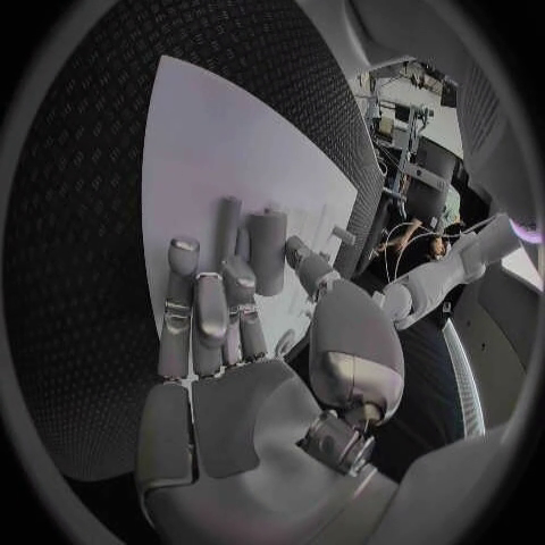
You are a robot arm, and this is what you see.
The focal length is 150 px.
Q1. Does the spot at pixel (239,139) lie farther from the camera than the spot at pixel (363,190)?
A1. No

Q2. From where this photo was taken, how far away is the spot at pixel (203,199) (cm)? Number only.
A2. 10.0

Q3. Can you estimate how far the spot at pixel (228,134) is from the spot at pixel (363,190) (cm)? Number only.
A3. 39.8

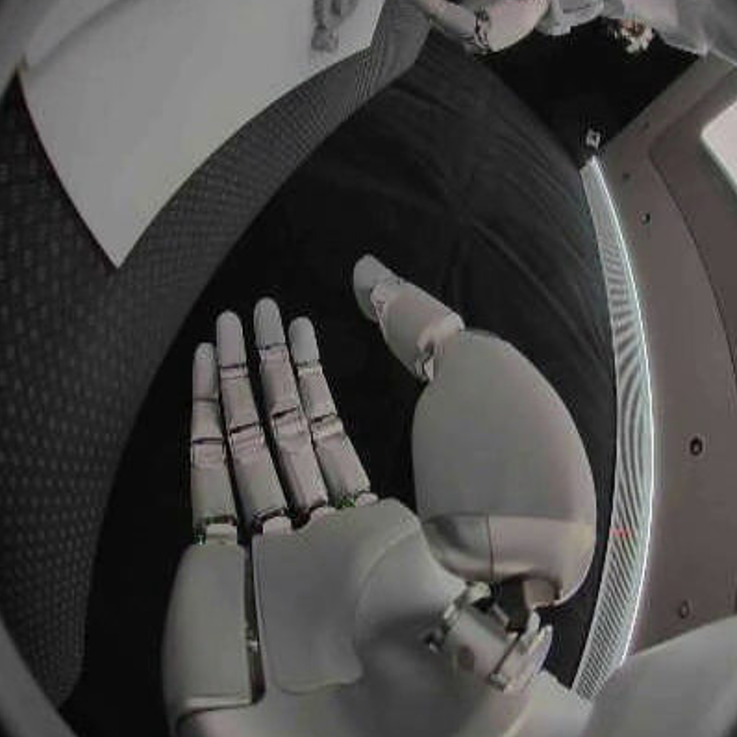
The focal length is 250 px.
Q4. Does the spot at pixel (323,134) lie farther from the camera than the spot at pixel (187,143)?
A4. Yes

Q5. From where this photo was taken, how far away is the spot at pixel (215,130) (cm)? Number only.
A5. 12.7

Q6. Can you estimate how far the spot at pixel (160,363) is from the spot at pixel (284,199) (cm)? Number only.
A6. 21.7

